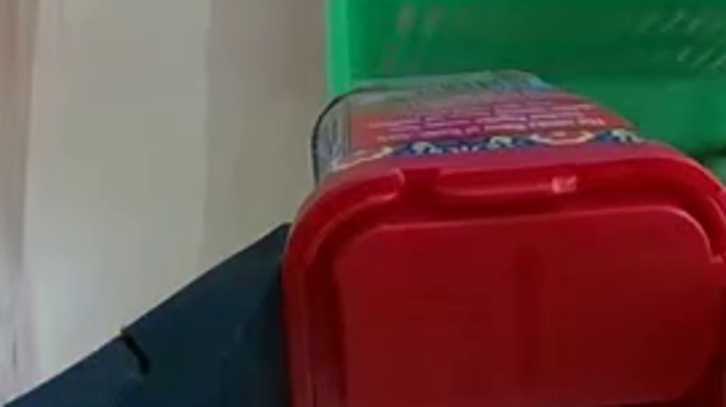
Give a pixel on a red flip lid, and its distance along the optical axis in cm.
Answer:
(513,322), 8.4 cm

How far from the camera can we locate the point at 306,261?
8.5cm

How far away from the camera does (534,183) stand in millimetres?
81

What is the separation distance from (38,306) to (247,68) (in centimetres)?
8.0

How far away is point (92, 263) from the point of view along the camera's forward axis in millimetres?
229

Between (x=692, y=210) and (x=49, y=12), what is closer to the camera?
(x=692, y=210)

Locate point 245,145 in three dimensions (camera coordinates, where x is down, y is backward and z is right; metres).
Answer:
(-0.016, -0.237, -0.031)

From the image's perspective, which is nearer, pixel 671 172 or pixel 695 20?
pixel 671 172

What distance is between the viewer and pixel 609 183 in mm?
82

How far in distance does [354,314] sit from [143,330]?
1.9cm

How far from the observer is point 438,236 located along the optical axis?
3.21 inches

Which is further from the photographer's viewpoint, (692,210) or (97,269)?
(97,269)

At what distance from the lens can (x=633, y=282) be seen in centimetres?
8.3

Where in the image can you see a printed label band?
[470,127]

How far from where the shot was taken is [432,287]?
0.083 meters

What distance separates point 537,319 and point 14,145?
7.12 inches

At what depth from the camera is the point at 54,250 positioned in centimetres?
22.8

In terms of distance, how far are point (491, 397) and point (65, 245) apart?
0.167 meters

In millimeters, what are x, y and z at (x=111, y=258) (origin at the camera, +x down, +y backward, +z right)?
(13, -230, -63)
